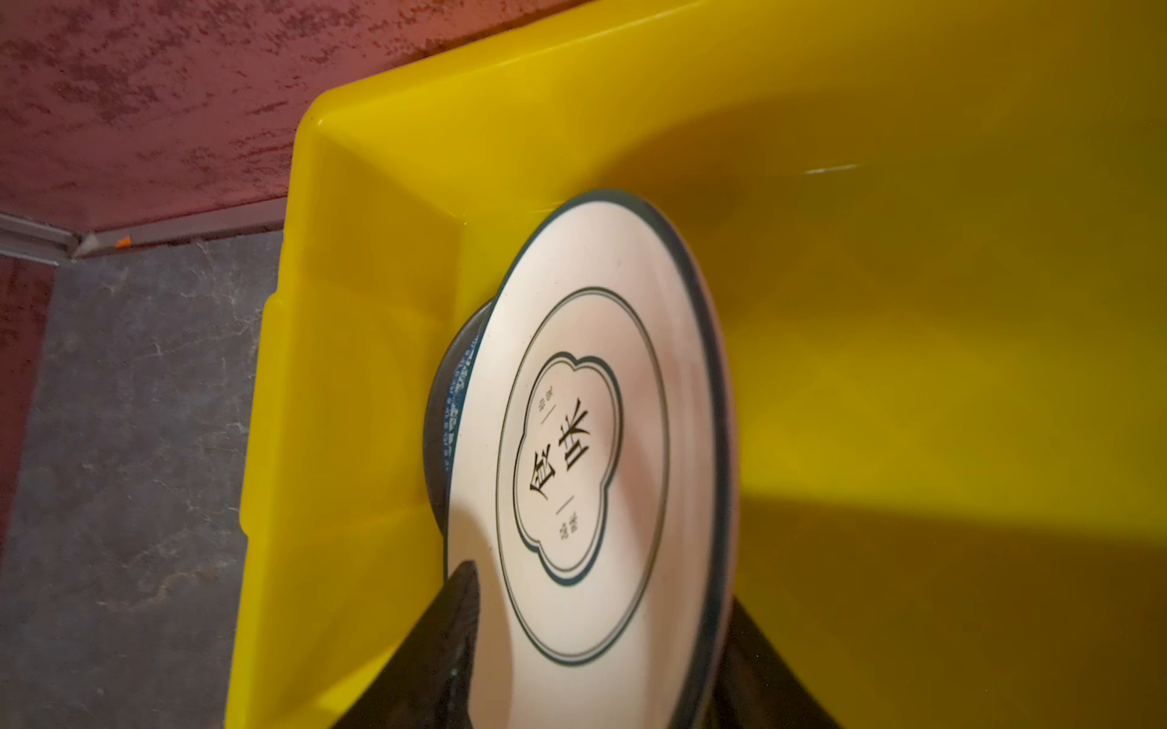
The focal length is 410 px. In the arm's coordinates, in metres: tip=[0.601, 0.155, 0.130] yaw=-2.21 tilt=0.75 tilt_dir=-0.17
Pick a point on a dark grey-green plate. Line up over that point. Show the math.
Dark grey-green plate: pixel (441, 404)
Spot straight below the gripper: (590, 580)
Error right in the picture ~ -0.107 m
Error up in the picture ~ 0.049 m
Picture right, in the arm's axes = (cos(yaw), sin(yaw)) = (cos(-2.21), sin(-2.21)) = (-0.597, -0.803)
Picture up, in the arm's axes = (-sin(yaw), cos(yaw)) = (0.803, -0.597)
Move = error right * picture right + error up * picture up = -0.107 * (-0.597, -0.803) + 0.049 * (0.803, -0.597) = (0.103, 0.057) m
New position = tip + move = (0.601, 0.155) + (0.103, 0.057) = (0.704, 0.212) m
Distance to move = sqrt(0.103**2 + 0.057**2) = 0.118 m
Lined up already (within 0.02 m)? 0.118 >= 0.02, so no
